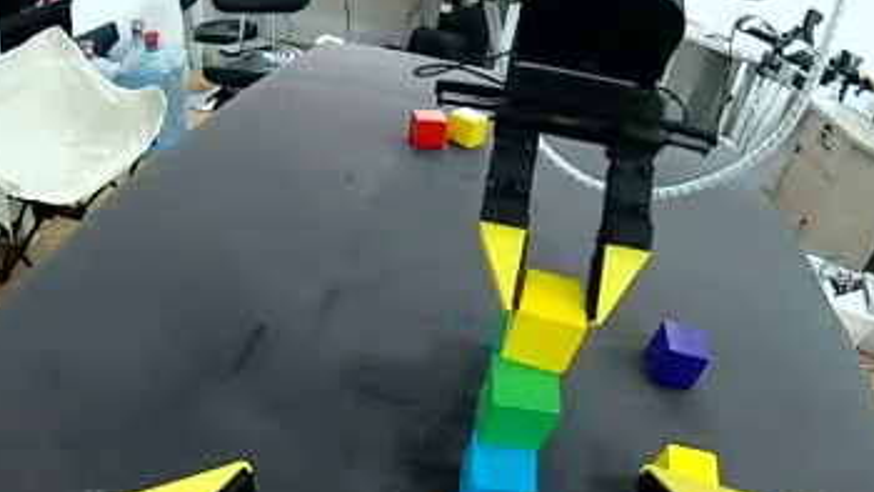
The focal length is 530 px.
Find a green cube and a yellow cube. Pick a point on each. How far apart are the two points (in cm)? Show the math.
Green cube: pixel (523, 405), depth ≈ 21.5 cm
Yellow cube: pixel (545, 338), depth ≈ 22.0 cm
Difference in the image plane ≈ 3.0 cm
Depth difference = 22.0 − 21.5 = 0.5 cm
Straight-line distance = √(difference in the image plane² + depth difference²) = √(3.0² + 0.5²) = 3.0 cm
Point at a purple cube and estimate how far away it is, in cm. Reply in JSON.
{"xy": [677, 350], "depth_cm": 30.5}
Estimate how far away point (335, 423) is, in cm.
26.2
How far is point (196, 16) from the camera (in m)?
2.47
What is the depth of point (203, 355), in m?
0.28
